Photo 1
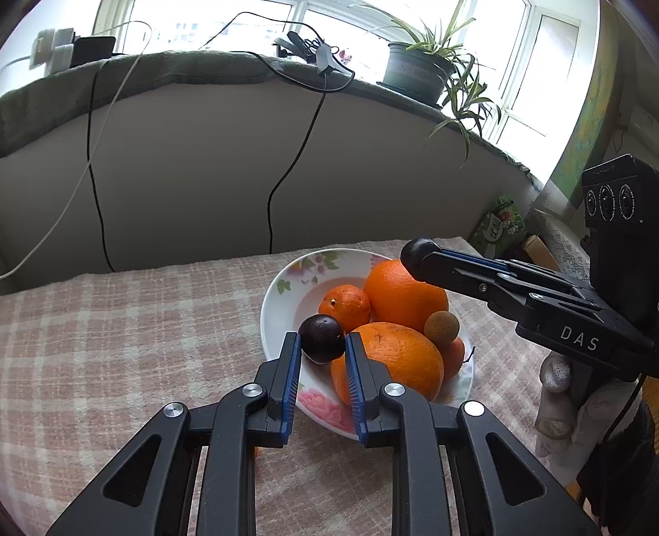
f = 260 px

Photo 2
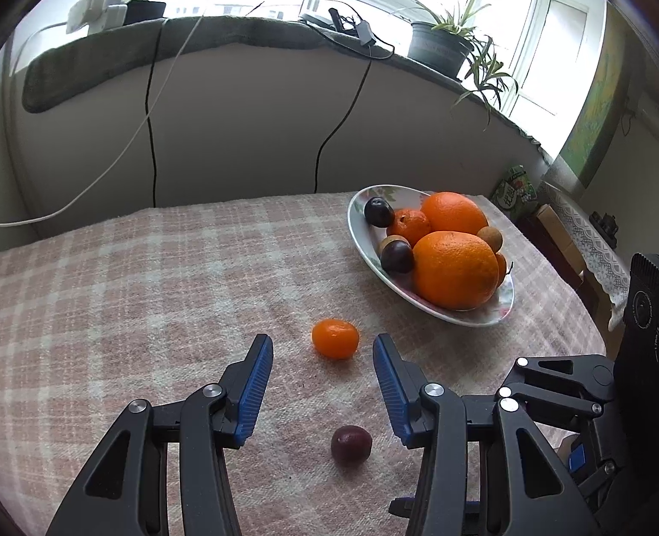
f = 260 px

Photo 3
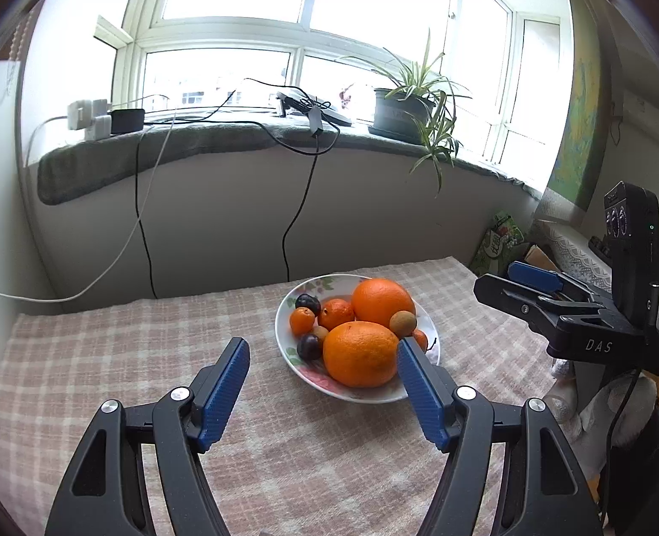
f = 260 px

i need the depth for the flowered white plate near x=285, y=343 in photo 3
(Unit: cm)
24

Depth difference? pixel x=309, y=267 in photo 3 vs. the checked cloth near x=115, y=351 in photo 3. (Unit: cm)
32

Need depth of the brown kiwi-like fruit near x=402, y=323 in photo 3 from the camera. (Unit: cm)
23

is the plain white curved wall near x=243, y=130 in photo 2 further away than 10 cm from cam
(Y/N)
Y

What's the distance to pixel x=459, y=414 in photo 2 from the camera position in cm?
6

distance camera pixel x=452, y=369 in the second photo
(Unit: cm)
17

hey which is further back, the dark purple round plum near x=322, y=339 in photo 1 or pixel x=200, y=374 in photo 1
pixel x=200, y=374 in photo 1

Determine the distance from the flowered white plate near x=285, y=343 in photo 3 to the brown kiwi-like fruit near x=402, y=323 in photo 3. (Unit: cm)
11

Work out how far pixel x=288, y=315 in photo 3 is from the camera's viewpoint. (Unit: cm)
27

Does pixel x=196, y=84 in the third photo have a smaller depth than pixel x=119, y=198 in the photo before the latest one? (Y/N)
N

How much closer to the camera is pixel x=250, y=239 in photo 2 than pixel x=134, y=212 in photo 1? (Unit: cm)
5

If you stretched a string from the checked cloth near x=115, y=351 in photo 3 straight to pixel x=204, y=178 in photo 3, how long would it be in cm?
27

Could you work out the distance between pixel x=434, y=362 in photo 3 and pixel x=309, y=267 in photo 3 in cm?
34

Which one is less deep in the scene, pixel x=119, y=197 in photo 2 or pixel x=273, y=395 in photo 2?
pixel x=273, y=395 in photo 2

